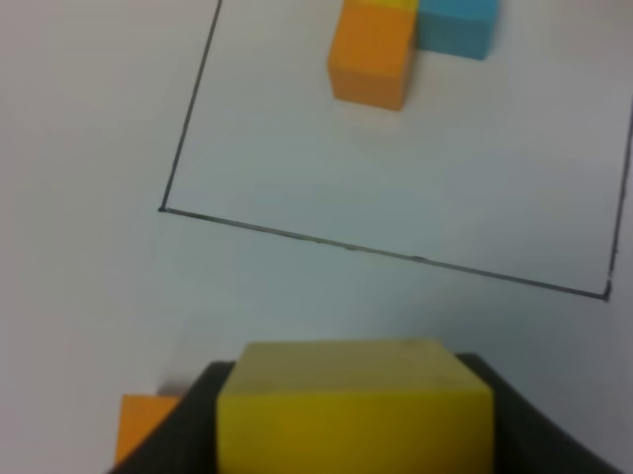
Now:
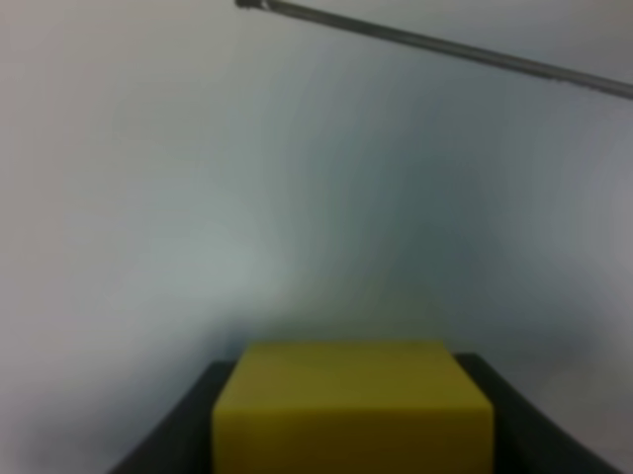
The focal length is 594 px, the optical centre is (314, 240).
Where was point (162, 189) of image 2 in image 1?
[133, 279]
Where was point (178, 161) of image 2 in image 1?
[140, 269]
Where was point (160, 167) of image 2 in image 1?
[134, 272]
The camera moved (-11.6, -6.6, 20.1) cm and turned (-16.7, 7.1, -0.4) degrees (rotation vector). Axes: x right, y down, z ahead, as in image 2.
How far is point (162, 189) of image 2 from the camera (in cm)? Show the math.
Match in image 1: (133, 279)
Lens distortion: small
Without the rotation = (133, 279) rotated by (16.7, -7.1, 0.4) degrees = (43, 99)
Shift in x = 43 - 162 = -119 px
Pixels from centre = 43 - 314 = -271 px
Depth = (focal length · move right - pixels from centre · move ahead) / shift = (594 · (-11.6) - (-271) · 20.1) / (-119) = (-6890.4 - (-5447.1)) / (-119) = -1443.3 / (-119) = 12.1 cm
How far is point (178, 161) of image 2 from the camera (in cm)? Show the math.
Match in image 1: (140, 269)
Lens distortion: small
Without the rotation = (140, 269) rotated by (16.7, -7.1, 0.4) degrees = (50, 88)
Shift in x = 50 - 178 = -128 px
Pixels from centre = 50 - 314 = -264 px
Depth = (focal length · move right - pixels from centre · move ahead) / shift = (594 · (-11.6) - (-264) · 20.1) / (-128) = (-6890.4 - (-5306.4)) / (-128) = -1584 / (-128) = 12.4 cm
